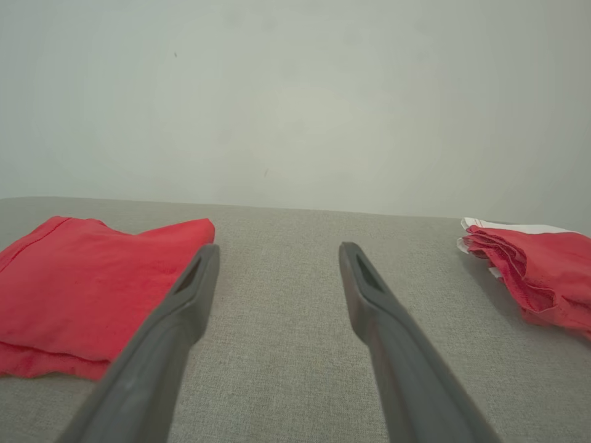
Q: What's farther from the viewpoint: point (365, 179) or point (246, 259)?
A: point (365, 179)
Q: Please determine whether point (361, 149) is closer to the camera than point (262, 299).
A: no
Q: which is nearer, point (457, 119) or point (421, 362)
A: point (421, 362)
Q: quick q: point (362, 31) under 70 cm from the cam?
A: yes
